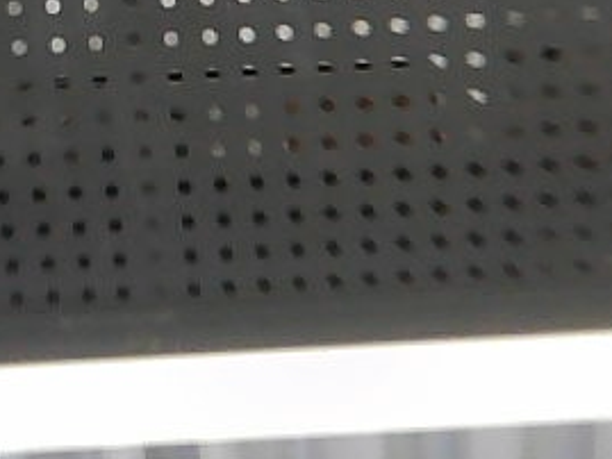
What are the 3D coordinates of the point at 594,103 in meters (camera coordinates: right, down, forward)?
(0.123, -0.054, 0.489)

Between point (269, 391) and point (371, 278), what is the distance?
0.227 ft

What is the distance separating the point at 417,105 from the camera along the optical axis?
485mm

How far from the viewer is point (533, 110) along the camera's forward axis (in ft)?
1.601

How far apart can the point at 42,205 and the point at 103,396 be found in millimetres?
90

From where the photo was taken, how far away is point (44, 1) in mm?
467

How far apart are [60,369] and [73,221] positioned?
7.0 cm

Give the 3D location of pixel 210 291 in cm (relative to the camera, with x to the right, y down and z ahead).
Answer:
(-4.3, 2.8, 50.5)

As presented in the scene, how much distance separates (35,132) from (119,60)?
0.158 feet

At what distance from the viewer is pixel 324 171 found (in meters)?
0.492

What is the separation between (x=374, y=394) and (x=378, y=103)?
0.129m

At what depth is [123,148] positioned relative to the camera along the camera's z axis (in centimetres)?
48.5

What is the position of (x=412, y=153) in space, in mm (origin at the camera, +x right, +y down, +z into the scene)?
(46, -33, 491)

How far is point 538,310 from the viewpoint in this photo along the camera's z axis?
0.513 metres

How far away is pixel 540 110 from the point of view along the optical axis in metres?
0.488

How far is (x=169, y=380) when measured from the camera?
0.506 metres

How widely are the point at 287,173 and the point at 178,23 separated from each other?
0.258 ft

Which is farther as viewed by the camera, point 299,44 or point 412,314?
point 412,314

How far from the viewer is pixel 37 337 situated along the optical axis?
0.508 metres
